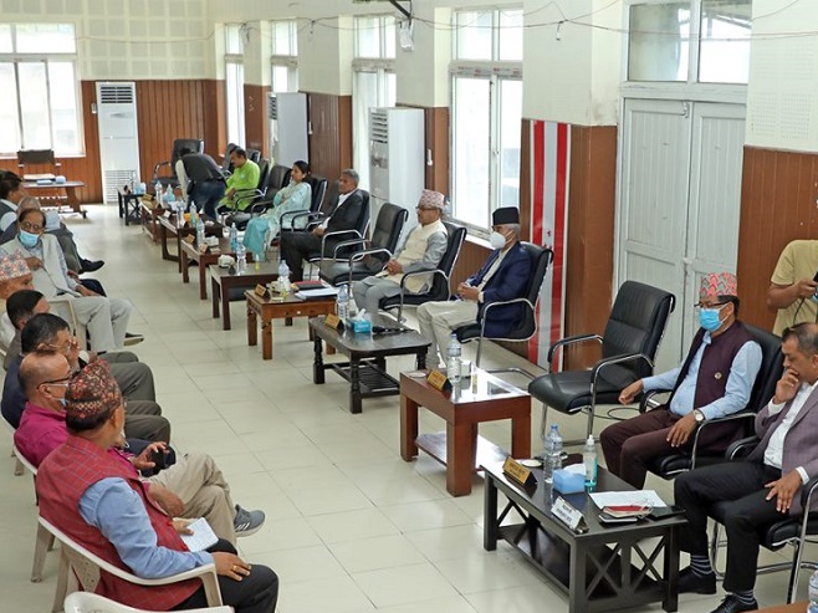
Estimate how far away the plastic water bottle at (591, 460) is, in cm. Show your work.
Endpoints: (589, 435), (593, 491)
Real span ≈ 22.2 cm
Span in the image = √((593 - 589)² + (491 - 435)²) = 56 px
Focal length ≈ 1110 px
Depth = focal length × real span / span in the image = 1110 × 22.2 / 56 = 440.0 cm
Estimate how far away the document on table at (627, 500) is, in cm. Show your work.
Endpoints: (591, 500), (660, 498)
Real span ≈ 26.3 cm
Span in the image = √((660 - 591)² + (500 - 498)²) = 69 px
Depth = focal length × real span / span in the image = 1110 × 26.3 / 69 = 423.1 cm
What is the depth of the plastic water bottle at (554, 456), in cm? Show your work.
Endpoints: (553, 423), (552, 482)
Real span ≈ 24.1 cm
Span in the image = √((553 - 552)² + (482 - 423)²) = 59 px
Depth = focal length × real span / span in the image = 1110 × 24.1 / 59 = 453.4 cm
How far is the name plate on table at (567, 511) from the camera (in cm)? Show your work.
Endpoints: (552, 502), (582, 526)
Real span ≈ 14.3 cm
Span in the image = √((582 - 552)² + (526 - 502)²) = 38 px
Depth = focal length × real span / span in the image = 1110 × 14.3 / 38 = 417.7 cm
